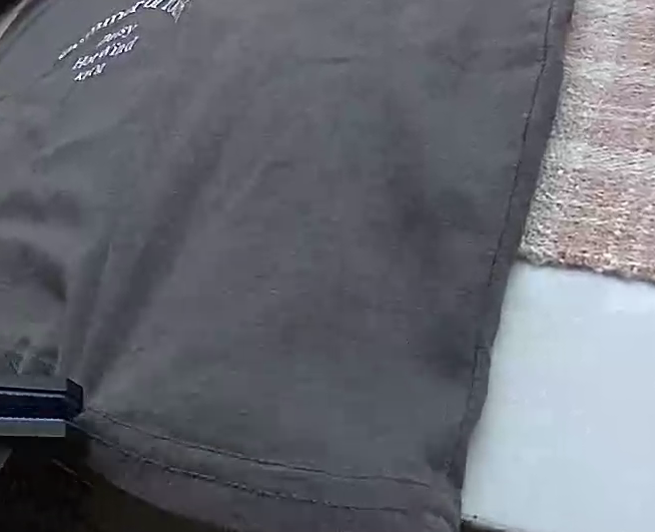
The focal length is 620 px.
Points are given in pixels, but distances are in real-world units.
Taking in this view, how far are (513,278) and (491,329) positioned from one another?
0.051 feet

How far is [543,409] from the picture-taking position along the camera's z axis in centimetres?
12.6

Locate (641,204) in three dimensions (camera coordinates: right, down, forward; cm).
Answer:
(7.8, -1.9, 14.3)

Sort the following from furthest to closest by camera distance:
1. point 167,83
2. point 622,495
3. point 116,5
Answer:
1. point 116,5
2. point 167,83
3. point 622,495

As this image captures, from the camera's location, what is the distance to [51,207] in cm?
25.1

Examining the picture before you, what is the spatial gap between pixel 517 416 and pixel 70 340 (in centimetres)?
15.0

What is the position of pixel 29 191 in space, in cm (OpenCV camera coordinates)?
(-14.2, -4.2, 27.0)

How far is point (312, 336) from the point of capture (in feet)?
0.52

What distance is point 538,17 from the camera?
7.68 inches

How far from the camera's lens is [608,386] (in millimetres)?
123

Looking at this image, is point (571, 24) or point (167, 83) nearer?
point (571, 24)

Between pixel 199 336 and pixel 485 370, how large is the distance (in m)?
0.08

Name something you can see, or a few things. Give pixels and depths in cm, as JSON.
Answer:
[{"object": "T-shirt", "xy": [290, 151], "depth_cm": 19.9}]

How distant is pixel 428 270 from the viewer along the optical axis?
0.503ft

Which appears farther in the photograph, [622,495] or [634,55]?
[634,55]

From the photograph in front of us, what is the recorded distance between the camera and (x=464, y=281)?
14.7 cm

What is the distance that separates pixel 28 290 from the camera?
0.23 metres

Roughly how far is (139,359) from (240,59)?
0.13 meters
